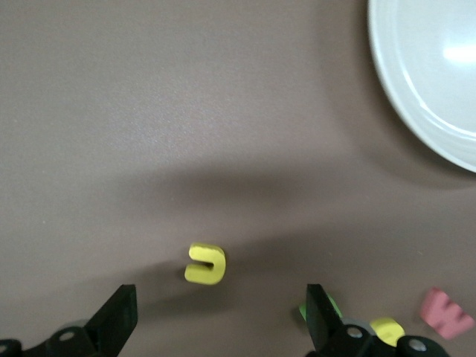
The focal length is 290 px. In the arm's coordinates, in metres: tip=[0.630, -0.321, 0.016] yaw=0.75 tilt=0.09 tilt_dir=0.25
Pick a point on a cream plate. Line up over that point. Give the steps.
Cream plate: at (416, 82)
Spot straight below the gripper: (221, 275)
Offset right in the picture ≈ 0.127 m
Offset up in the picture ≈ 0.120 m
Picture right, in the arm's axes = (cos(yaw), sin(yaw)) = (cos(0.75), sin(0.75)) = (0.732, 0.682)
Picture up, in the arm's axes = (-sin(yaw), cos(yaw)) = (-0.682, 0.732)
Move = offset right × picture right + offset up × picture up = 0.127 × (0.732, 0.682) + 0.120 × (-0.682, 0.732) = (0.011, 0.174) m
Goal = tip + move = (0.630, -0.321) + (0.011, 0.174) = (0.641, -0.147) m
Distance to move = √(0.011² + 0.174²) = 0.174 m
Lined up before the move (within 0.02 m)? 0.174 ≥ 0.02, so no
